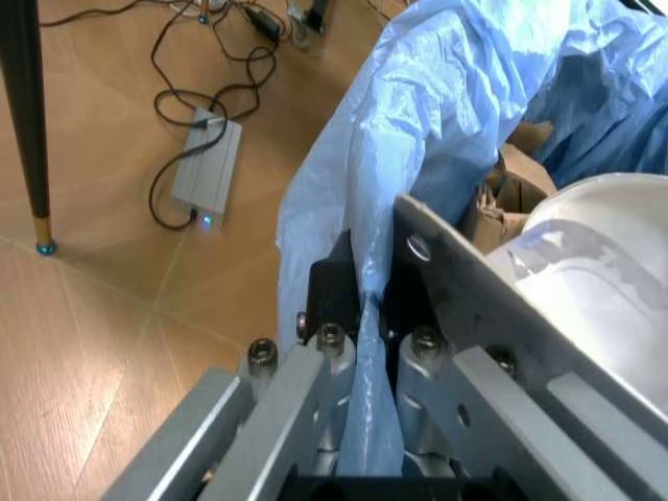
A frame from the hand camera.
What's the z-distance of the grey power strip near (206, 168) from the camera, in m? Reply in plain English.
Maybe 0.892 meters.
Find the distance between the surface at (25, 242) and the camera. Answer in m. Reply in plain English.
It's 0.707 meters away.
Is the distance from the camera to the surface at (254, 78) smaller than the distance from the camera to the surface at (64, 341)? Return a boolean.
False
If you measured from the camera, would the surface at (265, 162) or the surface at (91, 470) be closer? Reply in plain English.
The surface at (91, 470), I think.
